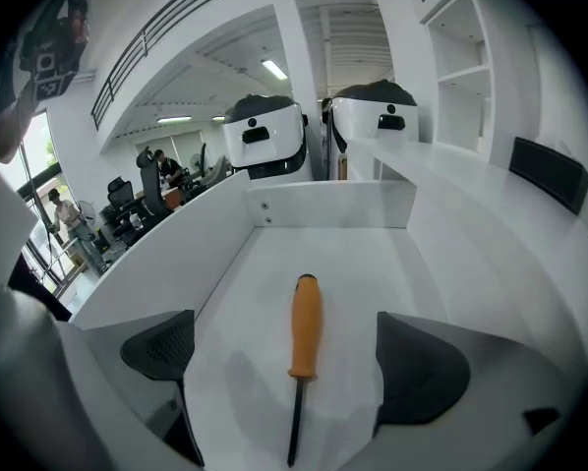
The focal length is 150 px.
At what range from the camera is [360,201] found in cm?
21.7

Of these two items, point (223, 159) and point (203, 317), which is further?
point (223, 159)

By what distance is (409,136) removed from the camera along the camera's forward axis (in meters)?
0.655

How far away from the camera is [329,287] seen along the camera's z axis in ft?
0.538

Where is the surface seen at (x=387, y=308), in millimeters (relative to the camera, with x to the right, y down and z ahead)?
(98, 74, 130)

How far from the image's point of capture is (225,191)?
8.31 inches

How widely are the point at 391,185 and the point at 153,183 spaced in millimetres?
1522

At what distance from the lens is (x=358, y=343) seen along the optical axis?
0.361ft

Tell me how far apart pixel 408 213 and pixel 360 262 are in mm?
122

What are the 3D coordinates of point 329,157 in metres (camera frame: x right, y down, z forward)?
(0.283, -0.608, 1.083)

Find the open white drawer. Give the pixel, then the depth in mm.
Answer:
(327, 207), 236 mm

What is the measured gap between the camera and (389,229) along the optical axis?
8.88 inches

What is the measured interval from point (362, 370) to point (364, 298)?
0.235 feet

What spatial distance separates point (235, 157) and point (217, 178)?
0.232 meters

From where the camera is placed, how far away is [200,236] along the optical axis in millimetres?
165

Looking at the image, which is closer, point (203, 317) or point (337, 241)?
point (203, 317)

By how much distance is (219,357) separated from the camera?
11.1 cm

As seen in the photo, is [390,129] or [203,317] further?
[390,129]

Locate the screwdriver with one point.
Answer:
[305, 327]
